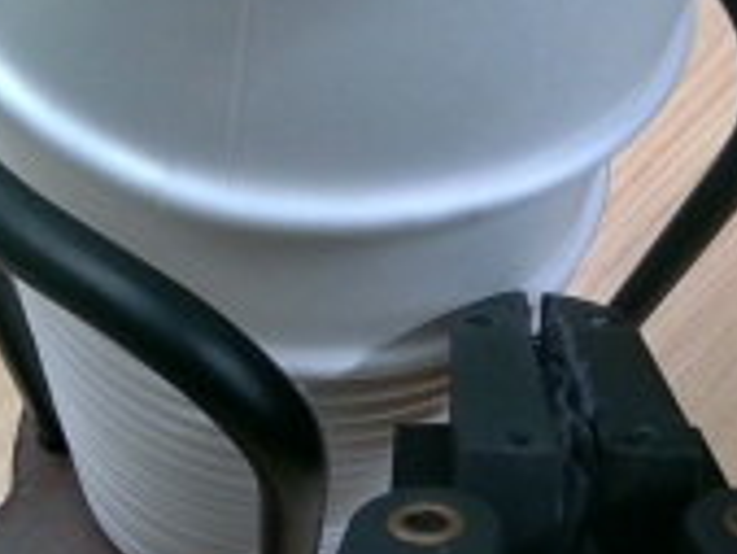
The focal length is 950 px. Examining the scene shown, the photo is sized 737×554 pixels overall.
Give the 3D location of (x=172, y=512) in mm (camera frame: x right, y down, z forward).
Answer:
(-29, 35, 141)

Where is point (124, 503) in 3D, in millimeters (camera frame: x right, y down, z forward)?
(-39, 37, 153)

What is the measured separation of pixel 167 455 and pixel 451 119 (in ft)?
0.22

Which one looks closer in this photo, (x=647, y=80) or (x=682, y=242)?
(x=647, y=80)

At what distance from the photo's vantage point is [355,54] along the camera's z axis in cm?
6.7

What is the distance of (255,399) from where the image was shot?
0.222 ft

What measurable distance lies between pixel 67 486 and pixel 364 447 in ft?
0.32

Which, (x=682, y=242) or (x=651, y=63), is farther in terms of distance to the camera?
(x=682, y=242)

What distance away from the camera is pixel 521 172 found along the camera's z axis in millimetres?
78

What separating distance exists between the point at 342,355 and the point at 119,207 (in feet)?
0.09

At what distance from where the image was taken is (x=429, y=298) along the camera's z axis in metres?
0.09

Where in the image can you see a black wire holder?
[58, 268]

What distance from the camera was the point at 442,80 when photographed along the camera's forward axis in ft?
0.23

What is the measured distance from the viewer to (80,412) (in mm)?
132

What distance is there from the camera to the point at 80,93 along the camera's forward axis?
7.4cm

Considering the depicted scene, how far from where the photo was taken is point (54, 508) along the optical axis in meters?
0.18
